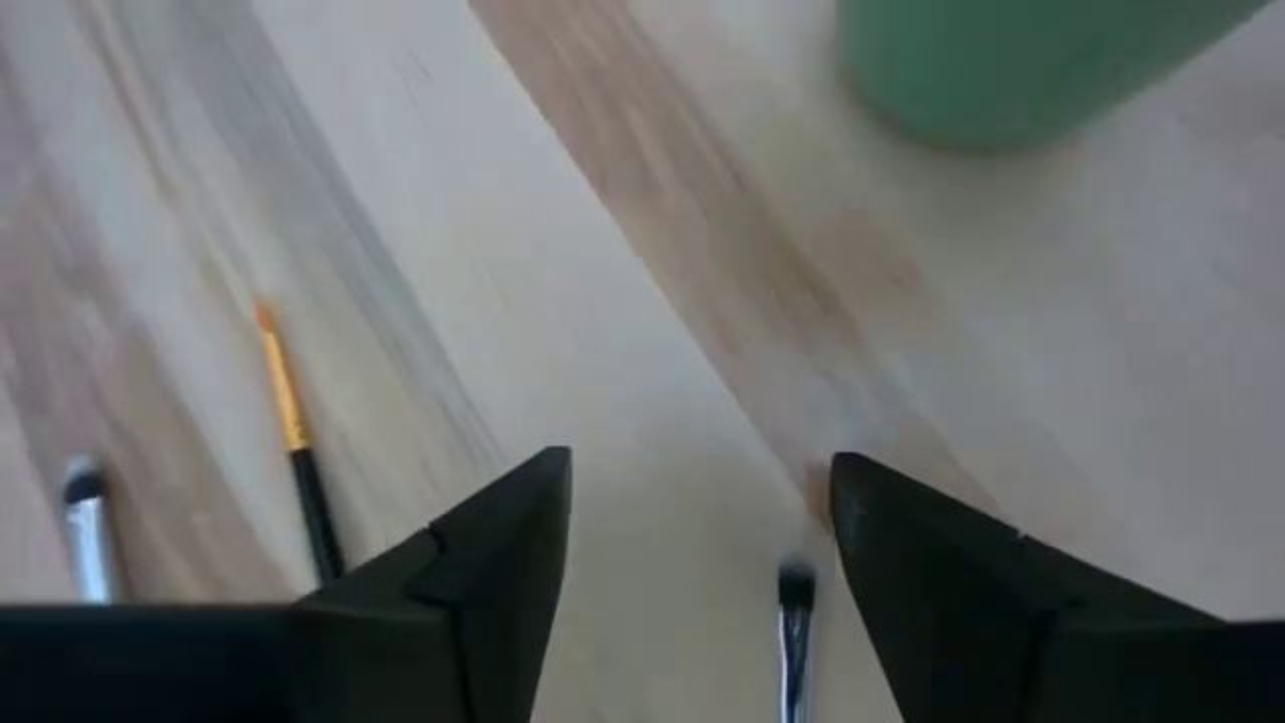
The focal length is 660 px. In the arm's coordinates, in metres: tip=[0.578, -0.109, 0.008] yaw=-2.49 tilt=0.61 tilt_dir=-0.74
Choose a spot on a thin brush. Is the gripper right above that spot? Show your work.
Thin brush: at (796, 575)
Spot straight below the gripper: (710, 481)
Error right in the image ≈ 0.015 m
Error up in the image ≈ -0.017 m
Image right, in the arm's axes = (cos(yaw), sin(yaw)) = (cos(-2.49), sin(-2.49)) = (-0.795, -0.606)
Image up, in the arm's axes = (-sin(yaw), cos(yaw)) = (0.606, -0.795)
Move = error right × image right + error up × image up = 0.015 × (-0.795, -0.606) + (-0.017) × (0.606, -0.795) = (-0.022, 0.004) m
Goal = tip + move = (0.578, -0.109) + (-0.022, 0.004) = (0.556, -0.105) m
Length of the move = √((-0.022)² + 0.004²) = 0.022 m
Lined up (within 0.02 m)? 0.022 ≥ 0.02, so no
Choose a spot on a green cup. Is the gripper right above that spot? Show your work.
Green cup: at (988, 73)
Spot straight below the gripper: (710, 481)
Error right in the image ≈ 0.047 m
Error up in the image ≈ 0.063 m
Image right, in the arm's axes = (cos(yaw), sin(yaw)) = (cos(-2.49), sin(-2.49)) = (-0.795, -0.606)
Image up, in the arm's axes = (-sin(yaw), cos(yaw)) = (0.606, -0.795)
Move = error right × image right + error up × image up = 0.047 × (-0.795, -0.606) + 0.063 × (0.606, -0.795) = (0.001, -0.079) m
Goal = tip + move = (0.578, -0.109) + (0.001, -0.079) = (0.579, -0.188) m
Length of the move = √(0.001² + (-0.079)²) = 0.079 m
Lined up (within 0.02 m)? 0.079 ≥ 0.02, so no
